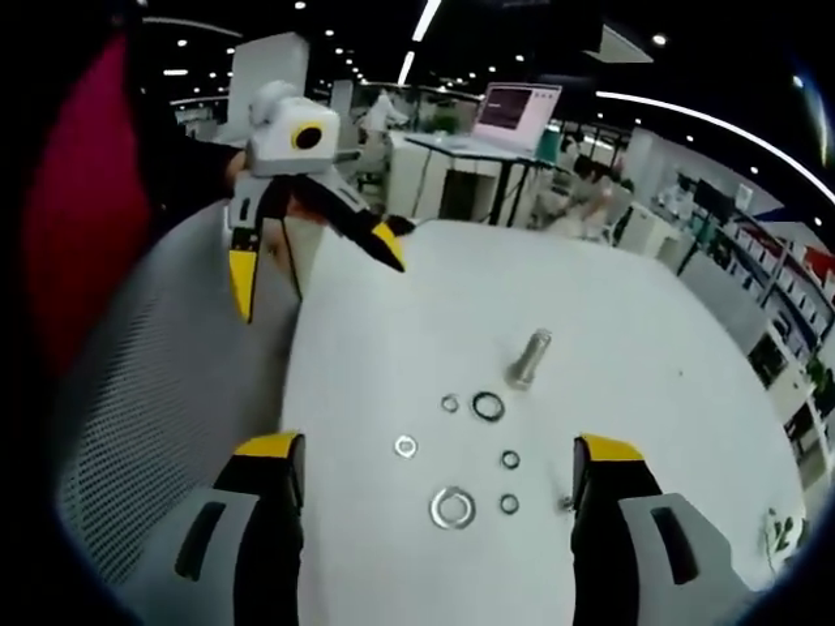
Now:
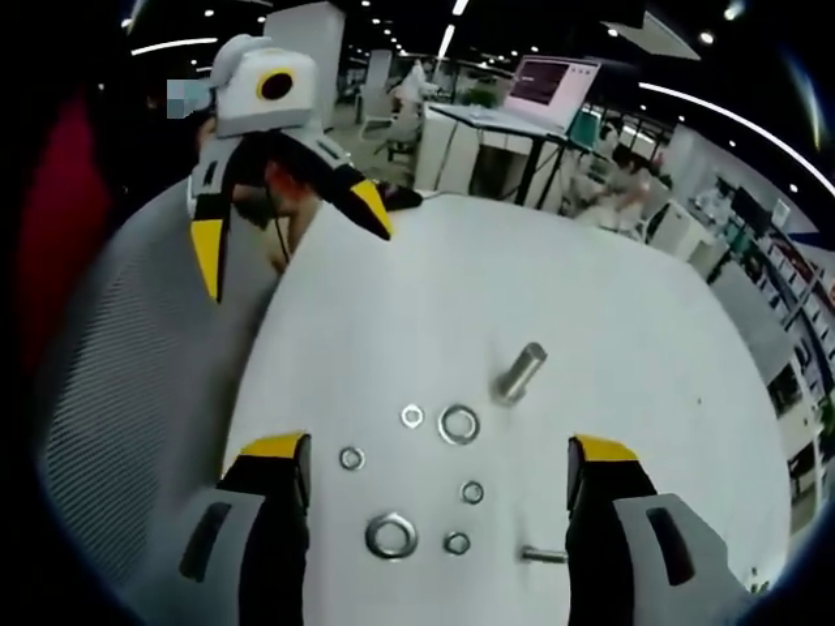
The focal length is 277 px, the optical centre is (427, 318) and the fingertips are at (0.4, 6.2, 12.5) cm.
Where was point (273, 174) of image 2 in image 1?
[292, 209]
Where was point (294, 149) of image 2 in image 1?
[319, 192]
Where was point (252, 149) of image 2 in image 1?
[278, 188]
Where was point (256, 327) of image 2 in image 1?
[287, 345]
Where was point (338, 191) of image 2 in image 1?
[360, 231]
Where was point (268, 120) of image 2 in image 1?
[297, 166]
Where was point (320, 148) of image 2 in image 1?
[342, 193]
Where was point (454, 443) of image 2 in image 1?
[487, 422]
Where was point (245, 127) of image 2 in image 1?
[278, 170]
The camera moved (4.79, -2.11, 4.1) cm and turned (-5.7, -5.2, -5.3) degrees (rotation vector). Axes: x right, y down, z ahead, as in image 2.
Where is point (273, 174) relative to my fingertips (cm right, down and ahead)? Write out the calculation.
Same point in image 1: (292, 209)
Lens distortion: too large to triangulate
Estimated depth ≈ 19.3 cm
Right of the camera ≈ -13.6 cm
Down from the camera ≈ -12.8 cm
From the fingertips = (right, down, depth) − fingertips = (-13.6, -12.8, 19.3) − (0.4, 6.2, 12.5) = (-14.0, -19.0, 6.8) cm
If I closed now, would that point be between the fingertips? no
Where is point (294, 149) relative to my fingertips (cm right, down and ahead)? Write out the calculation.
Same point in image 1: (319, 192)
Lens distortion: too large to triangulate
Estimated depth ≈ 16.6 cm
Right of the camera ≈ -10.2 cm
Down from the camera ≈ -13.1 cm
From the fingertips = (right, down, depth) − fingertips = (-10.2, -13.1, 16.6) − (0.4, 6.2, 12.5) = (-10.6, -19.3, 4.1) cm
If I closed now, would that point be between the fingertips? no
